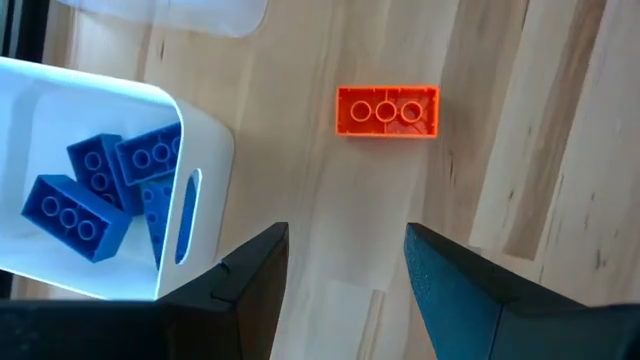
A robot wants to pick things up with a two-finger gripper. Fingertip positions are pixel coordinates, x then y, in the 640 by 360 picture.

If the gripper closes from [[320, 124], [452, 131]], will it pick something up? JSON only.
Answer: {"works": true}

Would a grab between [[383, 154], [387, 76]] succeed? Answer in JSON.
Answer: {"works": true}

